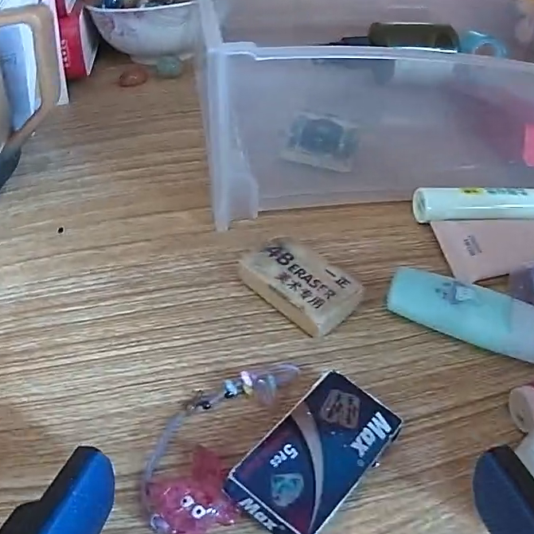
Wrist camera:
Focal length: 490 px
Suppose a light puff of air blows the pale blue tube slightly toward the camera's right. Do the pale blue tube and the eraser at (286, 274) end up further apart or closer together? further apart
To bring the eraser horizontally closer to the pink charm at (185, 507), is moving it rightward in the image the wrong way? yes
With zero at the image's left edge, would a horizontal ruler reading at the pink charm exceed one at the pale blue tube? no
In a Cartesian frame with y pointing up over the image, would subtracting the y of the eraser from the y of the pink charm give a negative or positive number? negative
